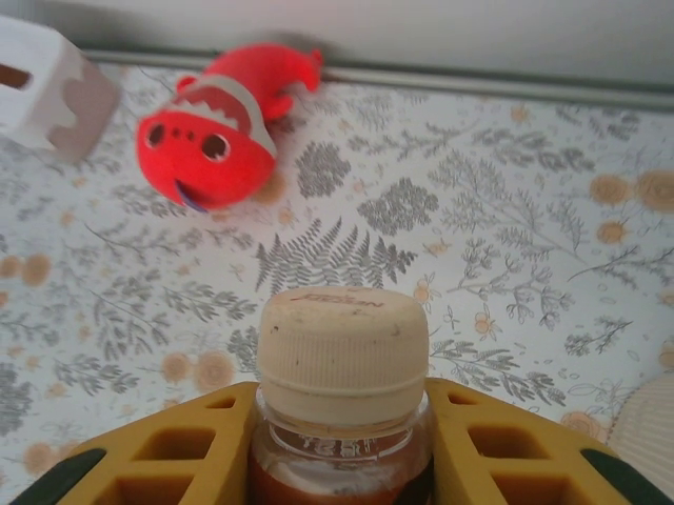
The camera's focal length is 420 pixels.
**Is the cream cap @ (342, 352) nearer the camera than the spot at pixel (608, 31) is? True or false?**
True

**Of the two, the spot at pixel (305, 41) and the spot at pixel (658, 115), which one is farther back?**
The spot at pixel (305, 41)

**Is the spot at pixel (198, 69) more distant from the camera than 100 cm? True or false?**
False

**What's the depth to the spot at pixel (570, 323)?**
About 34.0 cm

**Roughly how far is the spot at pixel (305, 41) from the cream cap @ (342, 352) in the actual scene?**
About 47.8 cm

